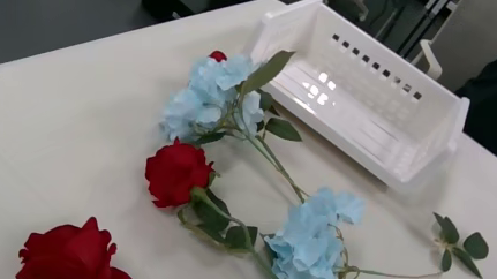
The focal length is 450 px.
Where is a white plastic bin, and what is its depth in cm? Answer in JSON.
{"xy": [356, 98], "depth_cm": 92.5}
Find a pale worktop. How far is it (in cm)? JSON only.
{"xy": [52, 140], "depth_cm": 52.7}
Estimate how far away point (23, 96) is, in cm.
55.8
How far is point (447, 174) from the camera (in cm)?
87.1
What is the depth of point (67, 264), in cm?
36.0
